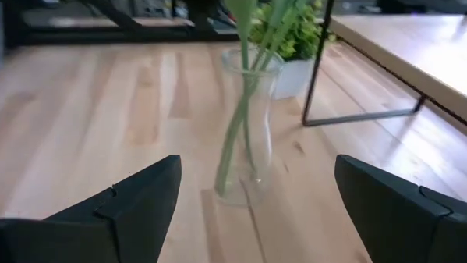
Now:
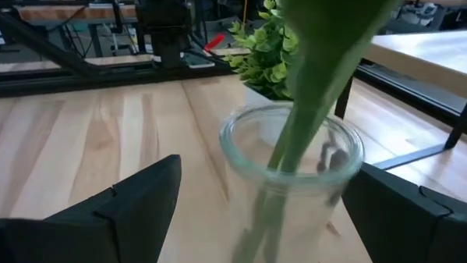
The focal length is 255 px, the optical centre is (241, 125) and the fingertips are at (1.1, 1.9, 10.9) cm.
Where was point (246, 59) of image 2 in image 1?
[257, 27]
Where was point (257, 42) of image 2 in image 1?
[265, 15]
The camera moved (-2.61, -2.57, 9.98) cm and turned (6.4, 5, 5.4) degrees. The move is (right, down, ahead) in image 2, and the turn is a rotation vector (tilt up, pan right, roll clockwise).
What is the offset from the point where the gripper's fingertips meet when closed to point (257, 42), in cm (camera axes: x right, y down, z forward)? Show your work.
In image 1: (265, 15)
Lens distortion: small
With the camera's turn undone = (265, 15) rotated by (-6.4, -5, -5.4) degrees = (233, 47)
Parallax in x = 233 − 257 = -24 px
Pixels from centre = 233 − 241 = -8 px
Depth = (focal length × move right − pixels from centre × move ahead) ÷ parallax = (255 × (-2.61) − (-8) × 9.98) ÷ (-24) = (-665.55 − (-79.84)) ÷ (-24) = -585.71 ÷ (-24) = 24.4 cm
Right of the camera = (x − centre x) × depth ÷ focal length = (257 − 241) × 24.4 ÷ 255 = 1.5 cm
Down from the camera = (y − centre y) × depth ÷ focal length = (42 − 125) × 24.4 ÷ 255 = -7.9 cm
Offset = (right, down, depth) − fingertips = (1.5, -7.9, 24.4) − (1.1, 1.9, 10.9) = (0.4, -9.8, 13.5) cm
Would closing now pinch that exact spot? no
